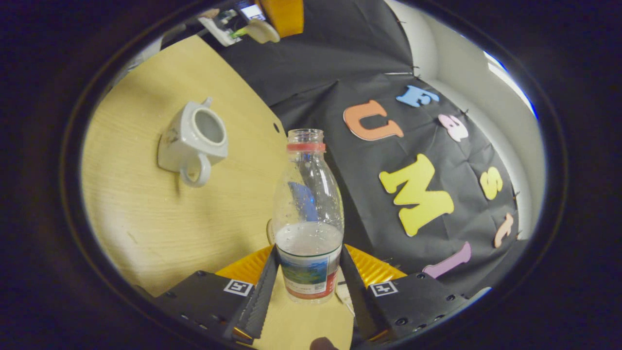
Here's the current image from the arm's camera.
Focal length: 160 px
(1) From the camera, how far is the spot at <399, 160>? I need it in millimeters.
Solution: Somewhere near 714 millimeters.
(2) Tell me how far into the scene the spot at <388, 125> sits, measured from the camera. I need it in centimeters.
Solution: About 81.3 centimeters from the camera.
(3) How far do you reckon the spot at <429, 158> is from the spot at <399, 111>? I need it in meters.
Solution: Estimated: 0.431 meters.
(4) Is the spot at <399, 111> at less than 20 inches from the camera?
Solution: No
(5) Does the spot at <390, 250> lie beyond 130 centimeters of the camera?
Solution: No
